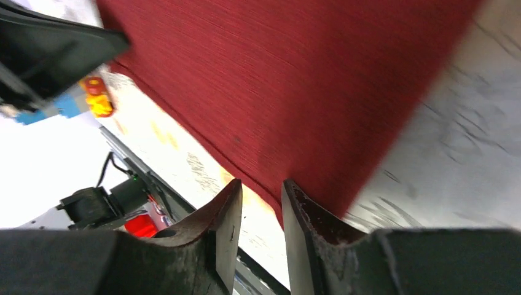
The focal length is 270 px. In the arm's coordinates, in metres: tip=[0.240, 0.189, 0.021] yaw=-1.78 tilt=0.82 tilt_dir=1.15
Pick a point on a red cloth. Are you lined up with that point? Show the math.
Red cloth: pixel (290, 79)
Where the gripper would land, going straight down: (275, 173)
Error right in the picture ~ 0.005 m
Error up in the picture ~ 0.060 m
Picture right, in the arm's axes = (cos(yaw), sin(yaw)) = (cos(-1.78), sin(-1.78)) = (-0.208, -0.978)
Picture up, in the arm's axes = (-sin(yaw), cos(yaw)) = (0.978, -0.208)
Move = error right * picture right + error up * picture up = 0.005 * (-0.208, -0.978) + 0.060 * (0.978, -0.208) = (0.058, -0.017) m
Goal = tip + move = (0.240, 0.189) + (0.058, -0.017) = (0.298, 0.172) m
Length of the move = sqrt(0.058**2 + (-0.017)**2) = 0.060 m
Lined up (within 0.02 m)? 0.060 >= 0.02, so no
